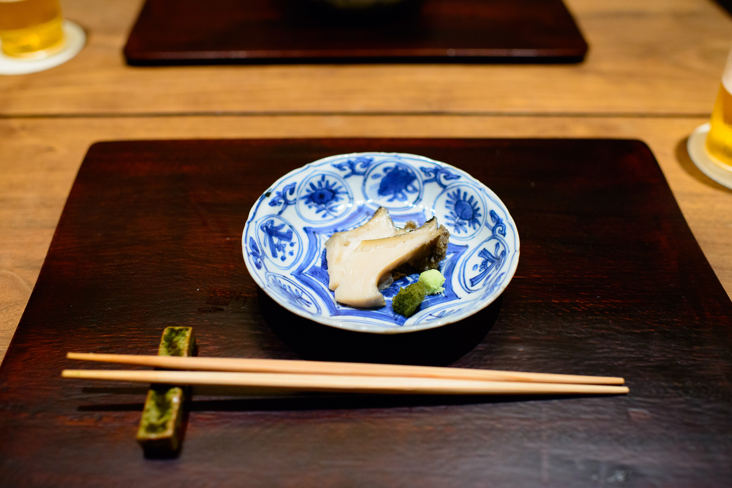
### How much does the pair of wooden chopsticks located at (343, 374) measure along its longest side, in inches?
9.1 inches

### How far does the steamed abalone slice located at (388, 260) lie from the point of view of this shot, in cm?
36.1 centimetres

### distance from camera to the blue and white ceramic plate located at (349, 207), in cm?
41.4 centimetres

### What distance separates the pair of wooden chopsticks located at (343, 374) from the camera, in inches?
12.5 inches

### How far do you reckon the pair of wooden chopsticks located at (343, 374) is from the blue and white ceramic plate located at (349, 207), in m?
0.121 metres

